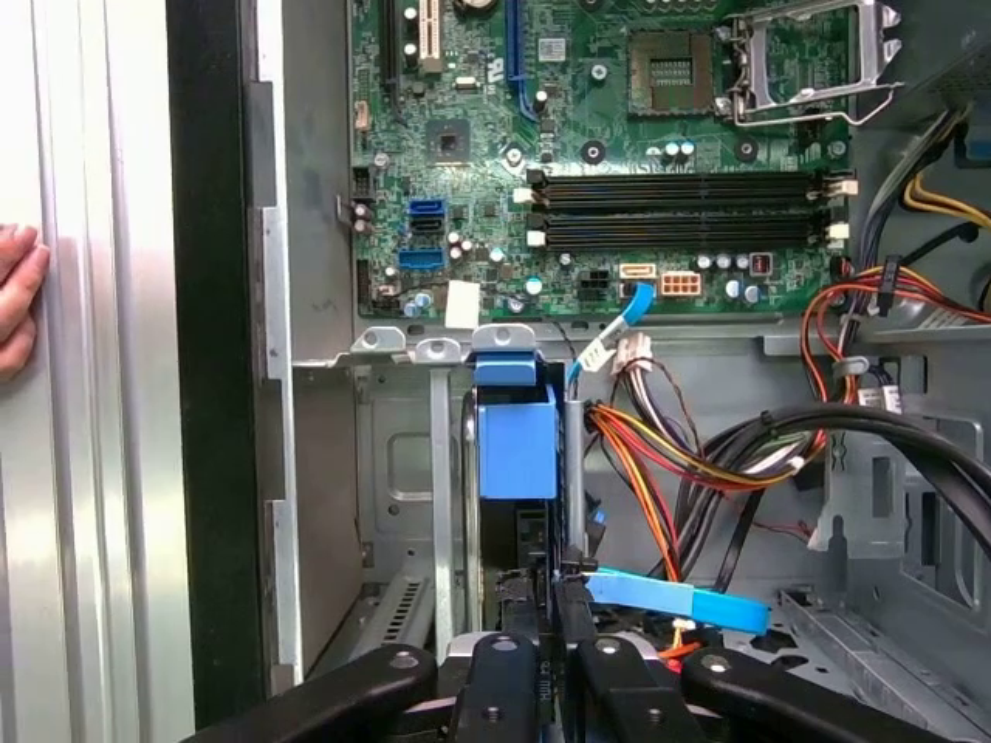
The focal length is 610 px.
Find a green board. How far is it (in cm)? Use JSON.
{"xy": [573, 39], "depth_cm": 30.4}
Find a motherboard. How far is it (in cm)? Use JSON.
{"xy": [552, 158], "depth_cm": 30.4}
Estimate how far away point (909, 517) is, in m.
0.31
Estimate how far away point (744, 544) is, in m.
0.32
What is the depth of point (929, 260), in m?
0.31
